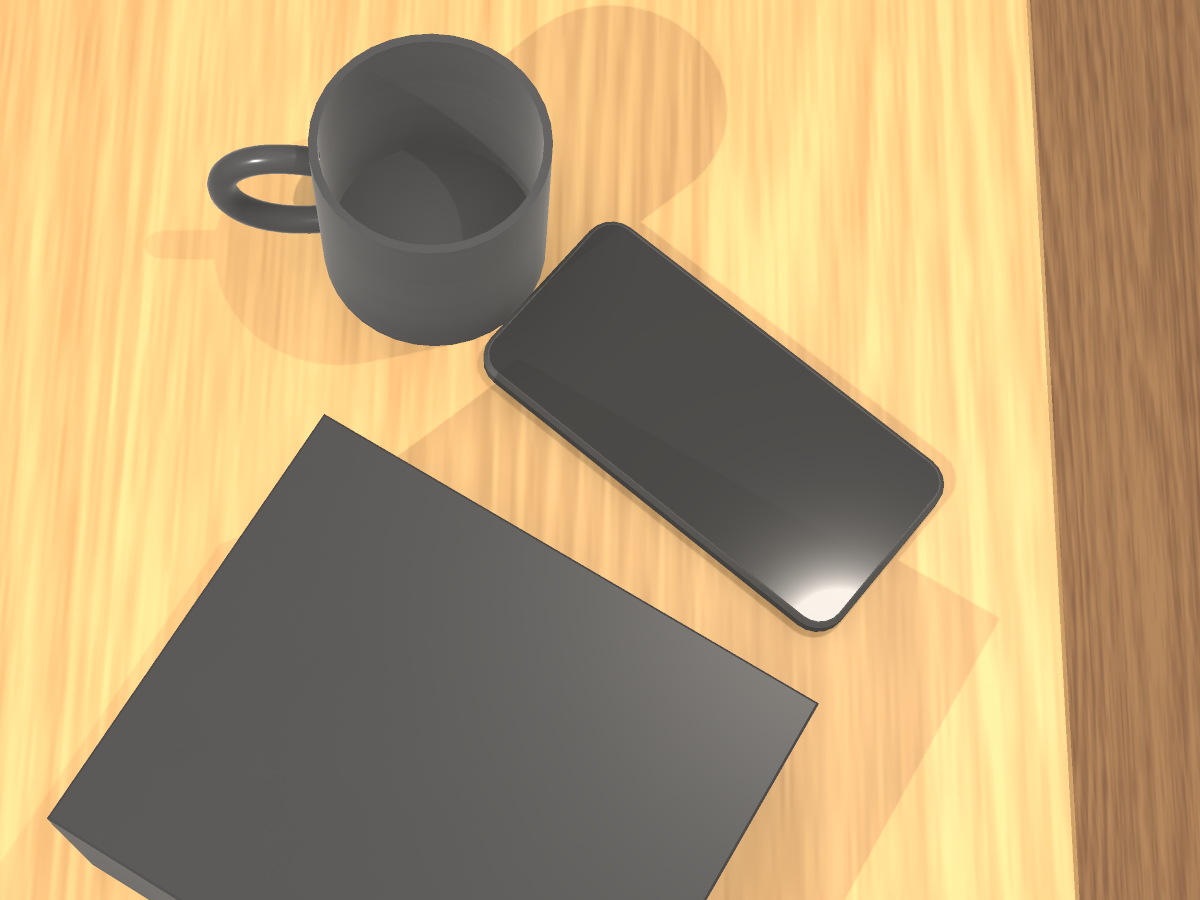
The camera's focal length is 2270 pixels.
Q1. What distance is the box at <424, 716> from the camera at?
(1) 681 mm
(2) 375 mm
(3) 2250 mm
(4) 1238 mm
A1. 1

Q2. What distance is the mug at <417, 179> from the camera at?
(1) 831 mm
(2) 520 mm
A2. 1

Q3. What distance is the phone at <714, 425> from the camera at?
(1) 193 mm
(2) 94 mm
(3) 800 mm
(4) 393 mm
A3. 3

